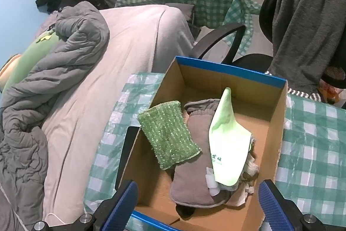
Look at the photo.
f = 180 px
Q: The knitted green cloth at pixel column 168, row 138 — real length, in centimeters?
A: I'd say 10.7 centimeters.
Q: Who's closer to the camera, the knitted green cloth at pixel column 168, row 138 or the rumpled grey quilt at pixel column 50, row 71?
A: The knitted green cloth is closest.
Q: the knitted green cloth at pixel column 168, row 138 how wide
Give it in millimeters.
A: It measures about 71 millimeters.
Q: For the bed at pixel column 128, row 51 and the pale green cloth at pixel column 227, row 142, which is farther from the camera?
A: The bed is further.
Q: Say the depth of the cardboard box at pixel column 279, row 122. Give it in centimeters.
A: Roughly 29.0 centimeters.
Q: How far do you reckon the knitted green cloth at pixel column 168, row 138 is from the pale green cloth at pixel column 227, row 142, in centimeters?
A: ~10.6 centimeters
